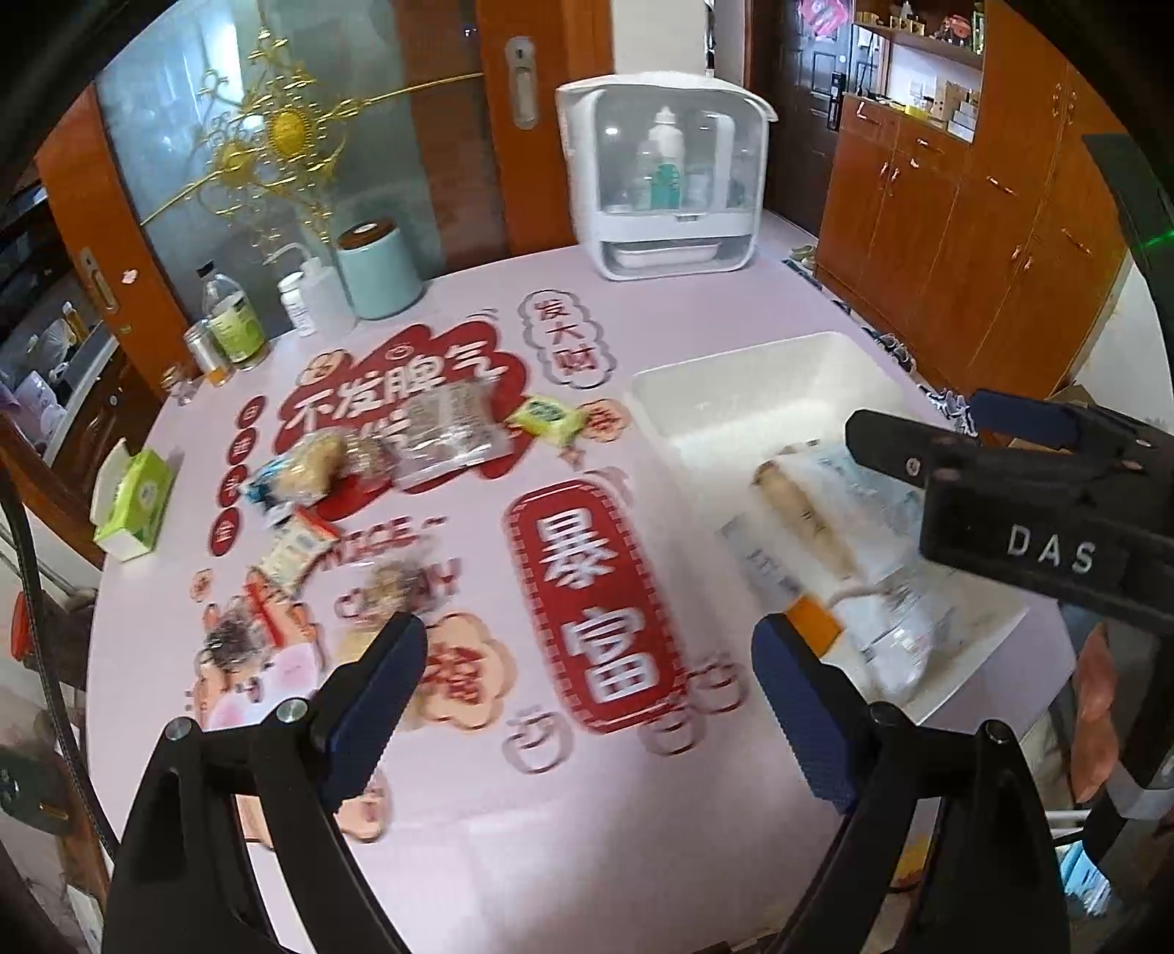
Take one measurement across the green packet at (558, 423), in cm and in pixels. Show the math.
Actual span ≈ 6.6 cm
Edge pixels: (519, 406), (581, 434)
Apparent span = √((581 − 519)² + (434 − 406)²) = 68 px
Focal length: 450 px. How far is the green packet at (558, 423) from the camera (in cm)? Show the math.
Distance = focal length × actual span / apparent span = 450 × 6.6 / 68 = 43.7 cm
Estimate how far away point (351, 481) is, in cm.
40.3
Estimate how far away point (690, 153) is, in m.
0.447
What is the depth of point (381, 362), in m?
0.510
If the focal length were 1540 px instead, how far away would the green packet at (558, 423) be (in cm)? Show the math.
Distance = focal length × actual span / apparent span = 1540 × 6.6 / 68 = 149.5 cm
